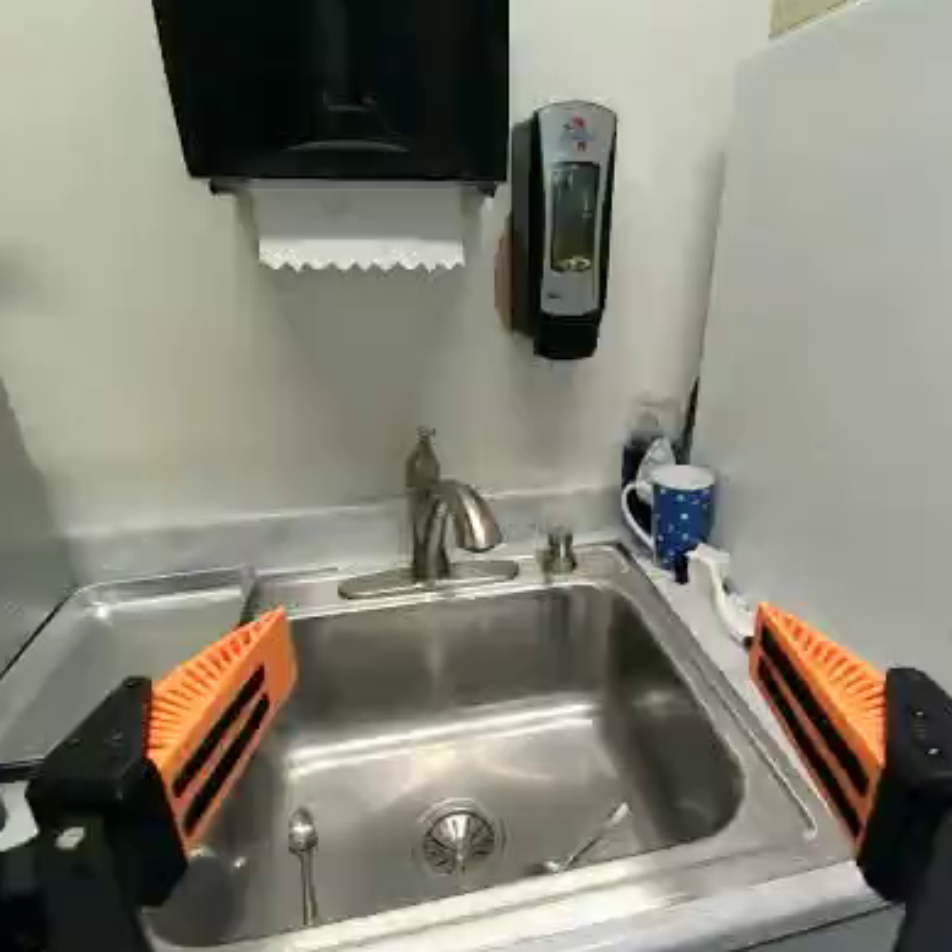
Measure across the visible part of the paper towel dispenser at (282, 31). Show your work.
Actual size: about 27.5 cm
Edges: (160, 31), (507, 31)
Size in pixels = 507 - 160 = 347 px
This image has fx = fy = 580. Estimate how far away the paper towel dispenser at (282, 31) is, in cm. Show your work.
Depth = focal length * actual size / size in pixels = 580 * 27.5 / 347 = 46.0 cm
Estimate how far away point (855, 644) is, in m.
0.571
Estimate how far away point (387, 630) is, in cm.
77.4
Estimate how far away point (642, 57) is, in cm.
68.4
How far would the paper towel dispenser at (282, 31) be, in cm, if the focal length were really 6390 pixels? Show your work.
Depth = focal length * actual size / size in pixels = 6390 * 27.5 / 347 = 506.4 cm
